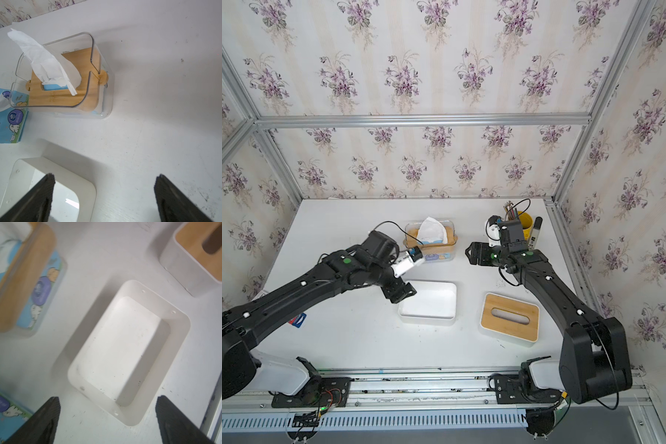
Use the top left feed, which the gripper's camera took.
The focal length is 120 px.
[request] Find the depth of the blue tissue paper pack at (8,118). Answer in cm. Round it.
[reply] Somewhere near 31 centimetres.
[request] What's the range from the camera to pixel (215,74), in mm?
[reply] About 224 millimetres from the camera.
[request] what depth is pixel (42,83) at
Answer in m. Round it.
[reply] Roughly 0.26 metres from the viewpoint.
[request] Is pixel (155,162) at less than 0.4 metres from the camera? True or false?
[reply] true
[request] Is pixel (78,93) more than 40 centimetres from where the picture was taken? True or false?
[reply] false
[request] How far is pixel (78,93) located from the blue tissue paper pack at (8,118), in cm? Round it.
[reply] Estimated: 24 centimetres.
